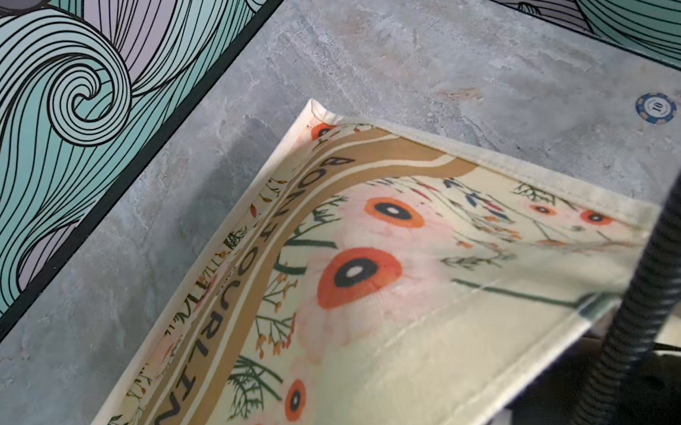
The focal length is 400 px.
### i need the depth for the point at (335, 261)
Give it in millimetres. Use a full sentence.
The z-distance from the camera to the point at (335, 261) is 145mm.

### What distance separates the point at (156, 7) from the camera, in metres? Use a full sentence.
The point at (156, 7) sits 0.501m from the camera.

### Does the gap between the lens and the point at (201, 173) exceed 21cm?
yes

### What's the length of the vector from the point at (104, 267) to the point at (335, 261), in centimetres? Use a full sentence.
The distance from the point at (104, 267) to the point at (335, 261) is 42.6cm.

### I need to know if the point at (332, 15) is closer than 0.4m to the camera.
no

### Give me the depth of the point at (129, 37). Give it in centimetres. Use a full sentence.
Relative to the camera, the point at (129, 37) sits at a depth of 48.3cm.

